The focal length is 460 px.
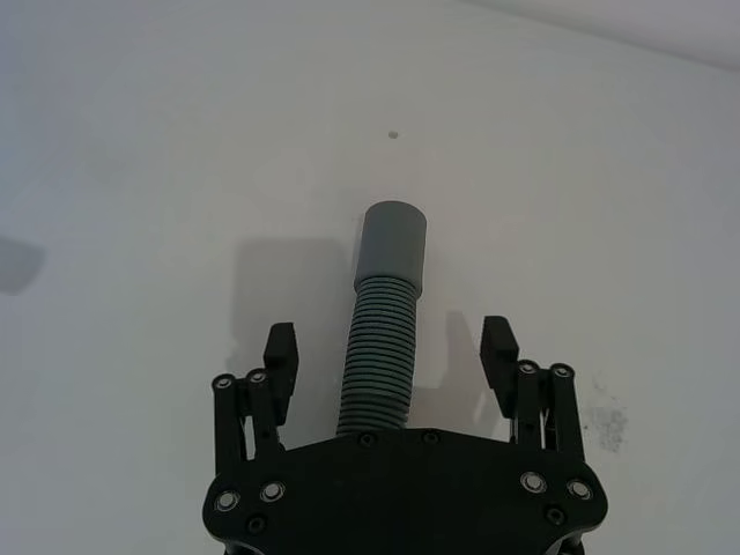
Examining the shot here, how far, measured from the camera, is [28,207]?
19.4 cm

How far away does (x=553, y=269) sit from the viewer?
7.82 inches

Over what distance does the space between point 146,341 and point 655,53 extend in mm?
318

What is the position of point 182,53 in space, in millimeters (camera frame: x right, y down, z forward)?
(-103, -121, 243)

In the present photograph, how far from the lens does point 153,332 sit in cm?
17.4

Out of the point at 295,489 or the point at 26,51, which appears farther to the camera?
the point at 26,51

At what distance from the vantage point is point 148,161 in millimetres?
210

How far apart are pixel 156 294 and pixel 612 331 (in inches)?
7.33

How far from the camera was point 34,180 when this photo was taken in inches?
7.89

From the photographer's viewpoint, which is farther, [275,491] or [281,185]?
[281,185]

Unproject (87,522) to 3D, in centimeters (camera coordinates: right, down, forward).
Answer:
(-9.2, 7.9, 14.5)

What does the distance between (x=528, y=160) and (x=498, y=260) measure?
63 millimetres

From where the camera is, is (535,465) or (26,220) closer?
(535,465)

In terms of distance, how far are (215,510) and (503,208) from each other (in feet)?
0.556

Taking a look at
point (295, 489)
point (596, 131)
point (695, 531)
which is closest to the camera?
point (295, 489)

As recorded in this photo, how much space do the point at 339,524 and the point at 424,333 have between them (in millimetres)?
97

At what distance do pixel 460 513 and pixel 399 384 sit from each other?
0.060 metres

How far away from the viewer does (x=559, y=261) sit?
20.1 cm

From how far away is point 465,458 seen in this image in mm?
109

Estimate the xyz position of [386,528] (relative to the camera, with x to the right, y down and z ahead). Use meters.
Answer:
(0.003, 0.051, 0.092)

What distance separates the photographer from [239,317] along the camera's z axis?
18.0 cm

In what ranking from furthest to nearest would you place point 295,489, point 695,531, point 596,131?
point 596,131, point 695,531, point 295,489

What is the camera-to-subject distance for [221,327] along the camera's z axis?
17.7 centimetres
